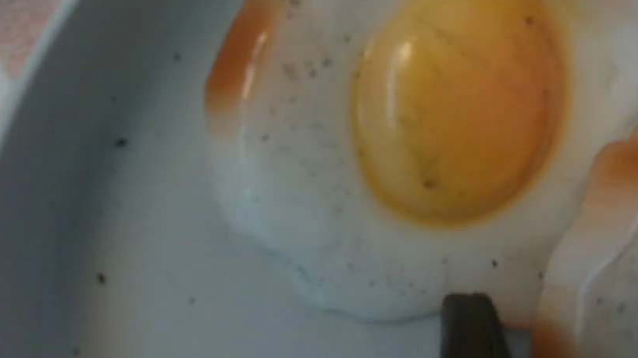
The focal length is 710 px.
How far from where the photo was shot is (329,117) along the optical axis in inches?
4.17

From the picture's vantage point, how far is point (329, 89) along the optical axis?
0.345 feet

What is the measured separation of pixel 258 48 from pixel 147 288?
4.1 cm

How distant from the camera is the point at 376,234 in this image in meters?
0.111

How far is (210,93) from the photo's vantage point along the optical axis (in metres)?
0.105

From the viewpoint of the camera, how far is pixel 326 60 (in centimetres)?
10.4

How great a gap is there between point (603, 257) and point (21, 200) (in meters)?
0.084

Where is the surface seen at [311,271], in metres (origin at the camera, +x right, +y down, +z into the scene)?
(-0.001, 0.015, 0.112)

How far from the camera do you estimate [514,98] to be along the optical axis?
108 millimetres

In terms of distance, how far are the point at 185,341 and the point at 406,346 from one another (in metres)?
0.037

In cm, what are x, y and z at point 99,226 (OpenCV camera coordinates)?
(-3.3, 0.7, 10.7)

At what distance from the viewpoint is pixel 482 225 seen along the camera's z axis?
0.113m

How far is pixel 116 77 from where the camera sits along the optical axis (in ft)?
0.335

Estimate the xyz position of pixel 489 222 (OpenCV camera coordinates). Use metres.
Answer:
(0.027, 0.007, 0.113)

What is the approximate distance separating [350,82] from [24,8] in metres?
0.049

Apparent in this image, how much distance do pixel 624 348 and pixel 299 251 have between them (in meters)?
0.051

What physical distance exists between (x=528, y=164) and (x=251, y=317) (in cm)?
5.1

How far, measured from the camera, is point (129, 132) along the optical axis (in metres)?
0.105
